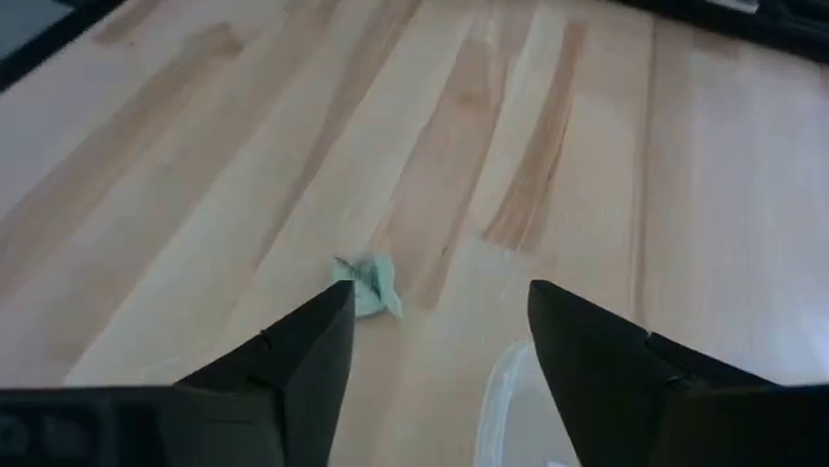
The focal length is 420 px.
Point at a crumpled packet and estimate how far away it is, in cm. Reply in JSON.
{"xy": [367, 286], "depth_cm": 19.6}
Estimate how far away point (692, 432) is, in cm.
5.5
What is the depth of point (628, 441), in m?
0.07
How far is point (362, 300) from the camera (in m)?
0.19
